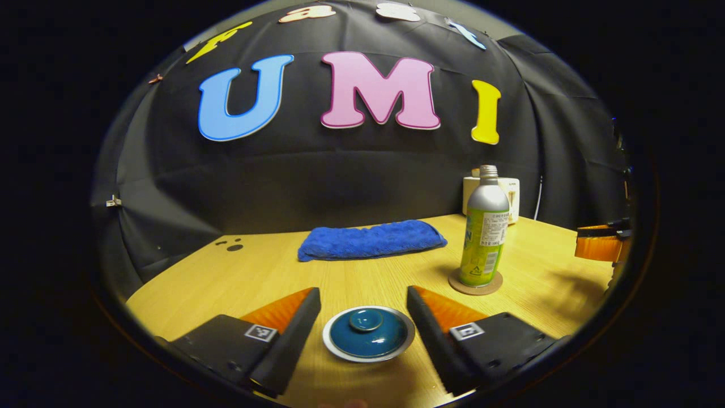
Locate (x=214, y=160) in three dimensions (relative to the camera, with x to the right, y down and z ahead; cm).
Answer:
(-45.2, -17.2, 40.3)

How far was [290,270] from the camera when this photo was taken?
33.5 cm

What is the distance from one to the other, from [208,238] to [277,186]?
1.321 ft

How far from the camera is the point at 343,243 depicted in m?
0.407

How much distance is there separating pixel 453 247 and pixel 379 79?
1.823 ft

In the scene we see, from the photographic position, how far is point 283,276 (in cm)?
30.9

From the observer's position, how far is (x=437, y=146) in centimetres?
51.5

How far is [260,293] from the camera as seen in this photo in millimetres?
241

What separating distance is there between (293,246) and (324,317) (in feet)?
1.027

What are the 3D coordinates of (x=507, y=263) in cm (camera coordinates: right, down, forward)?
(28.3, 11.8, 25.5)

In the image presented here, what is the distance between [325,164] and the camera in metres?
0.487

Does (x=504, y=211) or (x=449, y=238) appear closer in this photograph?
(x=504, y=211)

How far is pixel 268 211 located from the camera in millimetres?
514

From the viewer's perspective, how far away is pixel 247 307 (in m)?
0.196

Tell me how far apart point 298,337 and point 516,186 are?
0.641 metres

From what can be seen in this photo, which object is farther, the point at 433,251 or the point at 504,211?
the point at 433,251

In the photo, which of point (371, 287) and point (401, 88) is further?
point (401, 88)

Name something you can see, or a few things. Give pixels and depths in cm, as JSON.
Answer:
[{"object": "blue towel", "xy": [371, 239], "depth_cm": 43.1}, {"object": "lid", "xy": [369, 333], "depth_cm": 10.3}, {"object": "bottle", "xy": [484, 226], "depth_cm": 19.2}, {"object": "table", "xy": [238, 277], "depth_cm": 28.2}]
